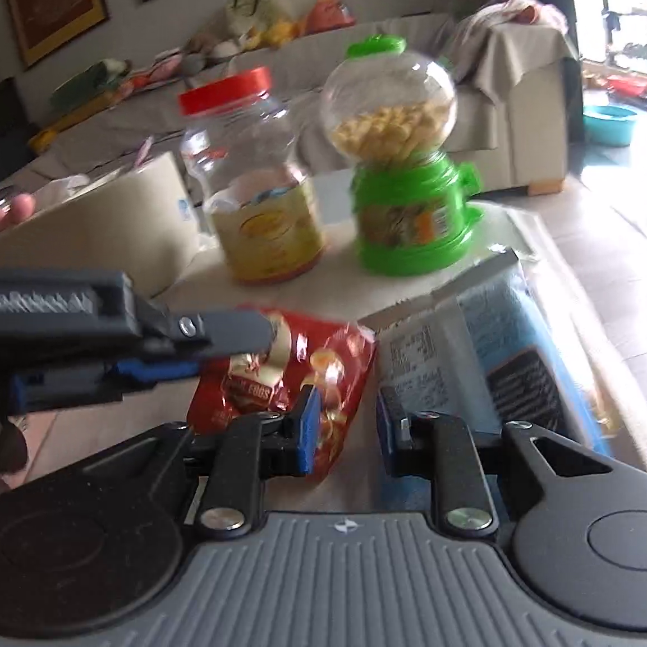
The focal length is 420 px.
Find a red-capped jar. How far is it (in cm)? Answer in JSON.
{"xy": [239, 141], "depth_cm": 24.9}
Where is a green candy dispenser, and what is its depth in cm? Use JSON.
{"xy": [389, 103], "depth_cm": 22.4}
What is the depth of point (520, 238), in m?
0.273
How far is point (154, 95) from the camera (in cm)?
172.5
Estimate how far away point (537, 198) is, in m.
1.394
